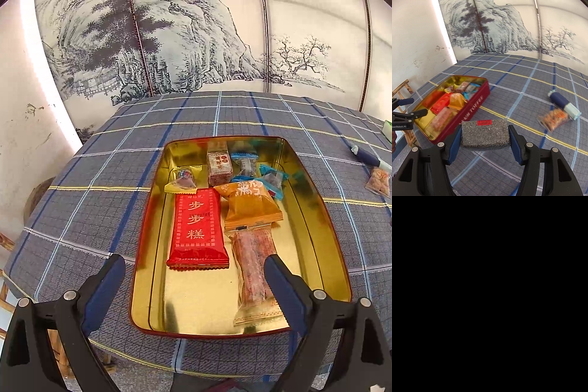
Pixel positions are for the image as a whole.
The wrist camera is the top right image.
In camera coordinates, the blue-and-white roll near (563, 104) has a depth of 0.20 meters.
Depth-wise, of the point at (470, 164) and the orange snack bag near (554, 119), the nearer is the point at (470, 164).
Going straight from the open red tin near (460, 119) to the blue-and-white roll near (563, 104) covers 0.27 meters.
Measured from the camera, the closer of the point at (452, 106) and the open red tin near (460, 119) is the open red tin near (460, 119).
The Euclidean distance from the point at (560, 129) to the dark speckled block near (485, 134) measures 0.20 meters.
